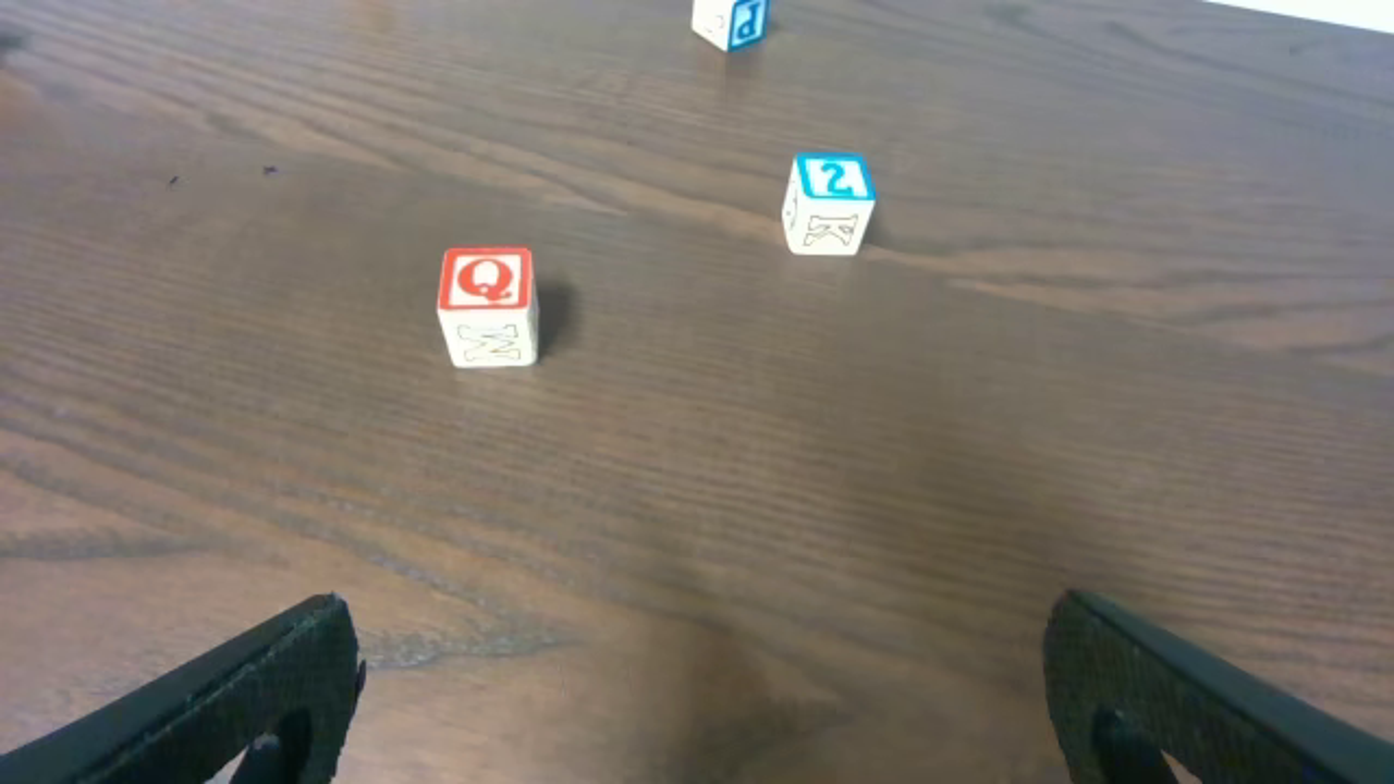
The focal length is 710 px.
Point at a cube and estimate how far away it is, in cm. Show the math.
Location: (486, 308)
Edges: (487, 249), (487, 366)
Size in the image = 366 − 249 = 117 px
Actual size ≈ 4.1 cm
Distance from the camera = focal length × actual size / size in the image = 710 × 4.1 / 117 = 24.9 cm
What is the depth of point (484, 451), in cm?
23.5
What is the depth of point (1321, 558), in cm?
23.7
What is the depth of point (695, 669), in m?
0.200
